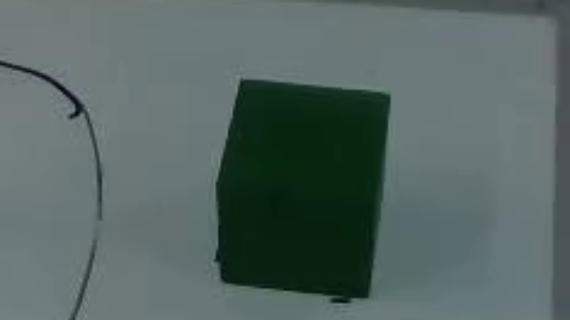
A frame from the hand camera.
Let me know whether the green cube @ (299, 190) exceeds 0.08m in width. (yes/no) no
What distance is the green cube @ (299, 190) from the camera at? 0.446m
